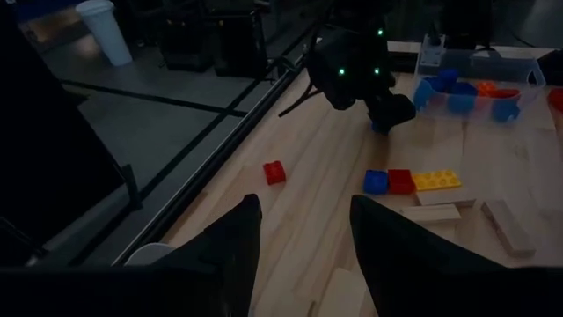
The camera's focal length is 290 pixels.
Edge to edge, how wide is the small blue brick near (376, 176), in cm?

3.3 cm

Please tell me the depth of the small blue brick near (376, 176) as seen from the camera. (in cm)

43.3 cm

